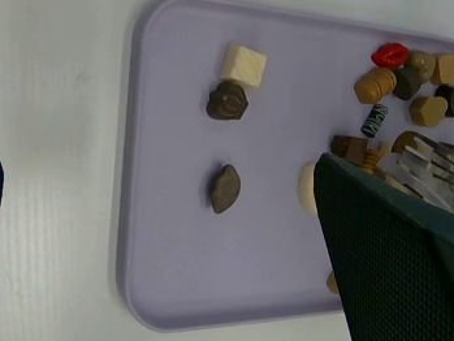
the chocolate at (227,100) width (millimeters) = 24
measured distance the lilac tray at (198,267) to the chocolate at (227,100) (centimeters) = 11.5
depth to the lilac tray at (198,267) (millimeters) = 347
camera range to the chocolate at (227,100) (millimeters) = 336
